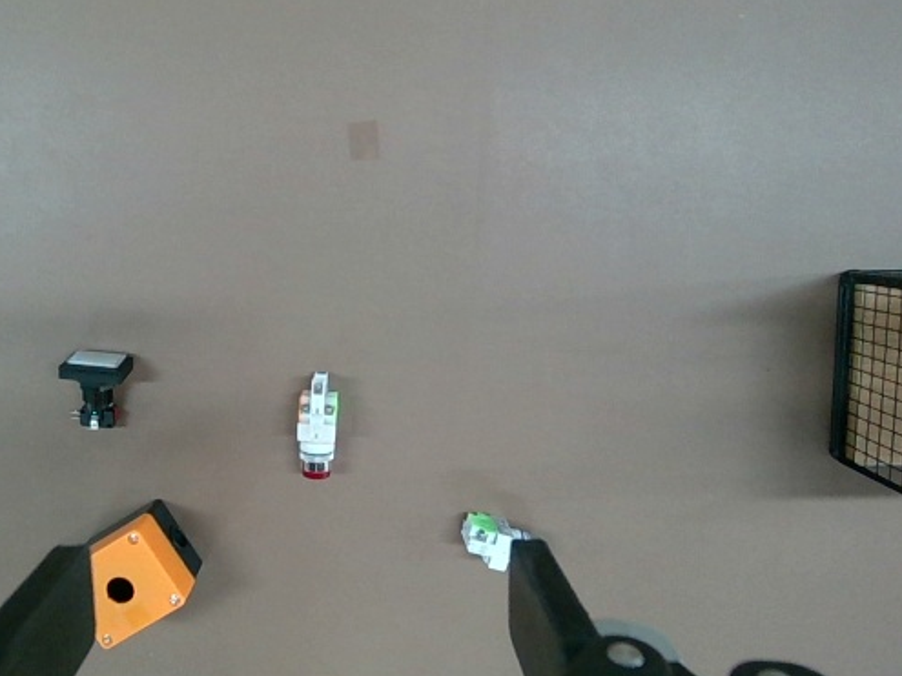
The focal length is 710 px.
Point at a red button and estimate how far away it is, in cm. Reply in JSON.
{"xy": [314, 427], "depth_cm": 54.9}
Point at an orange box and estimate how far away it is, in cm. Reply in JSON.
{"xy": [143, 576], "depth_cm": 53.5}
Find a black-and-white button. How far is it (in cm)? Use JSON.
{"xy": [95, 387], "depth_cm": 55.7}
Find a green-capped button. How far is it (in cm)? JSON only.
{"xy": [491, 536], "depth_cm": 55.9}
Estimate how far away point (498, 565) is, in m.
0.559
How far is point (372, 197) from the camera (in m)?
0.565
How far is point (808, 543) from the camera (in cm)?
59.1
